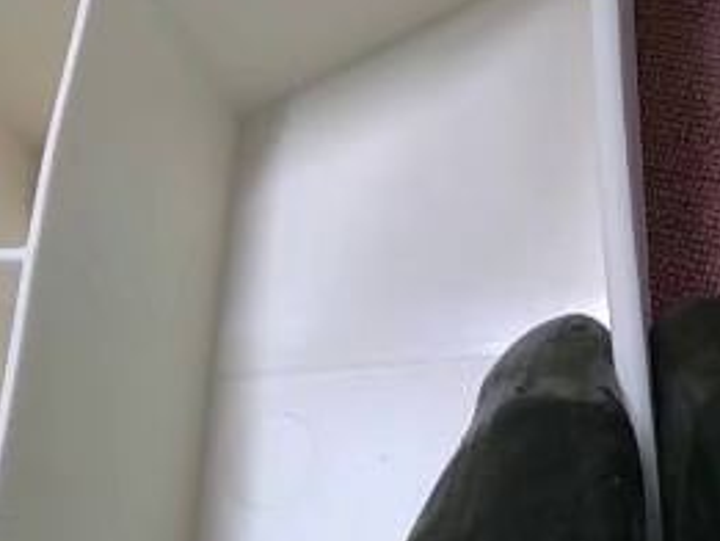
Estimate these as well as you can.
### depth of pixel (114,20)
Give it in centimeters. Round it.
About 15 centimeters

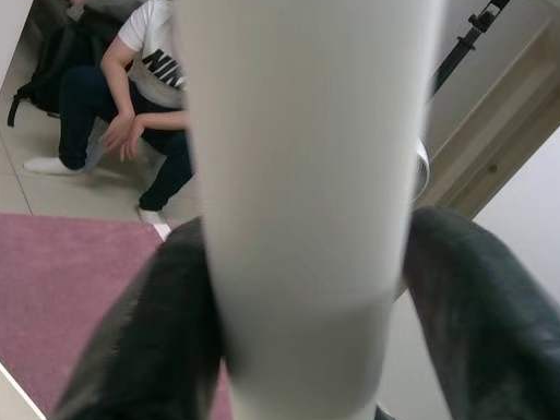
### depth of pixel (61,343)
Give it in centimeters. Round it.
About 40 centimeters

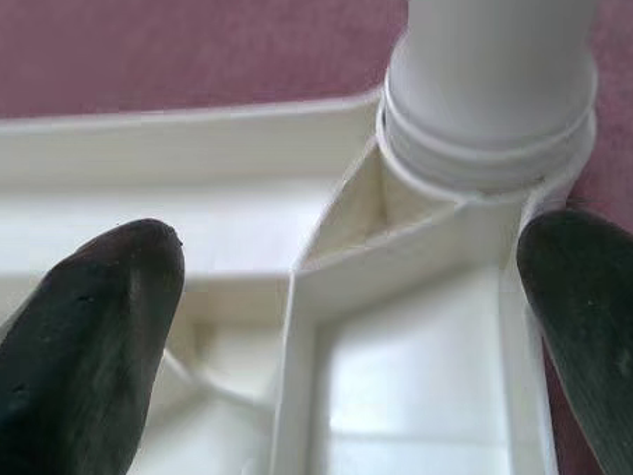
### depth of pixel (270,39)
Give it in centimeters. Round it.
About 29 centimeters

